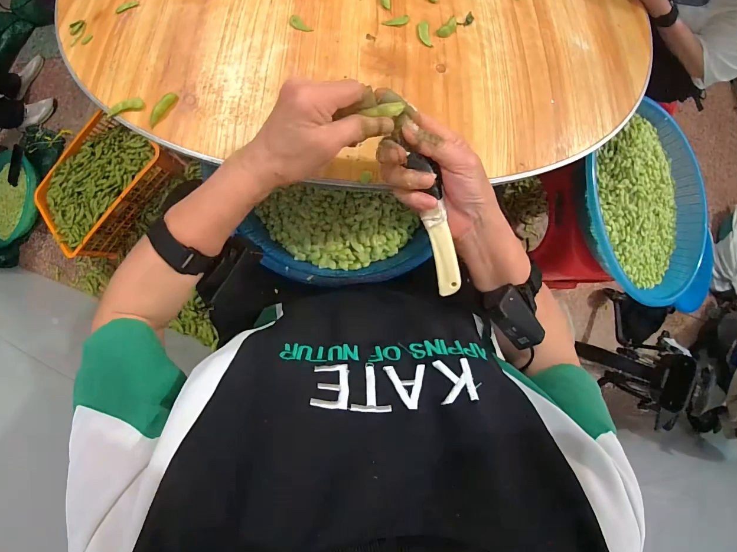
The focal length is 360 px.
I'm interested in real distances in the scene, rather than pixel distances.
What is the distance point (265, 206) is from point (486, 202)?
1.341ft

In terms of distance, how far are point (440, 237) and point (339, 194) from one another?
0.28m

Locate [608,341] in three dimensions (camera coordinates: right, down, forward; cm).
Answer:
(95.6, 25.6, 118.1)

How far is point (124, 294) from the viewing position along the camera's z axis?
270mm

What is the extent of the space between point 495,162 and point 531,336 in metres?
0.19

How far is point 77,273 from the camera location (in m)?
1.02

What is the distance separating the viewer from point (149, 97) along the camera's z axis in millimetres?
341

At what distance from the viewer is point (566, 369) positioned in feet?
1.05

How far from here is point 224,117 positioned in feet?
1.16

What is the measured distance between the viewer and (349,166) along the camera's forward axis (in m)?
0.36

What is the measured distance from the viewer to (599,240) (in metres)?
0.55

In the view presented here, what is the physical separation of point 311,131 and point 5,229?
1.48 m

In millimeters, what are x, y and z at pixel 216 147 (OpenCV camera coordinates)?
(-162, -141, 353)

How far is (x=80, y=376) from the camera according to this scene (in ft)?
0.70

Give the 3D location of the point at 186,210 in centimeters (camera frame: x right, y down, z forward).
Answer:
(-14.7, -5.4, 26.6)

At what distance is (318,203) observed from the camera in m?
0.55

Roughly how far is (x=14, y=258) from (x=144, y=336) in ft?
4.68
